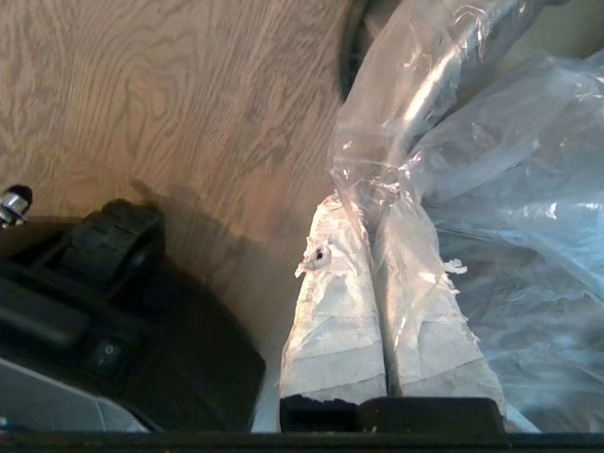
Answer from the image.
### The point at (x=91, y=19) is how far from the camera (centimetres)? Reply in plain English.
It's about 40.9 centimeters away.

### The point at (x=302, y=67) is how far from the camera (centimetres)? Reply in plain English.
It's about 38.8 centimeters away.

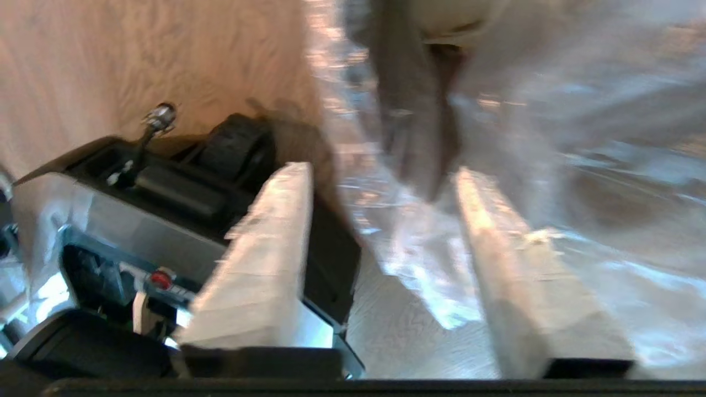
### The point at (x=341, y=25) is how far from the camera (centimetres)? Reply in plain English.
It's about 14.7 centimeters away.

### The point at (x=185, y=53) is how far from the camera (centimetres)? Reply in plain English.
It's about 50.6 centimeters away.

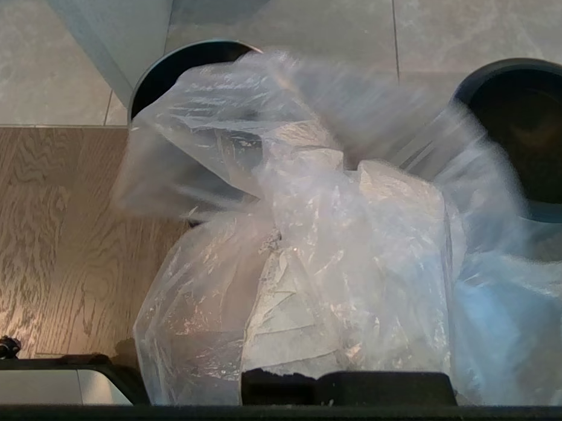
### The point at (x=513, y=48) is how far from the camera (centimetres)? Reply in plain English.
It's about 83.5 centimeters away.

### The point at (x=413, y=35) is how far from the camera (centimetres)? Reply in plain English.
It's about 85.4 centimeters away.

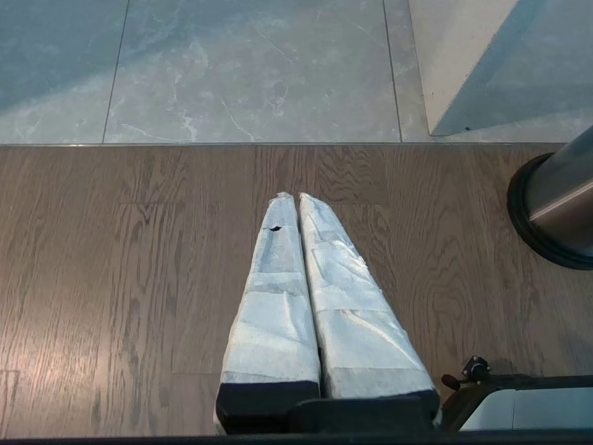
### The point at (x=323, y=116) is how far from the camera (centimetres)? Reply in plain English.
It's about 84.0 centimeters away.

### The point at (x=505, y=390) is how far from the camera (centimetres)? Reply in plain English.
It's about 43.4 centimeters away.

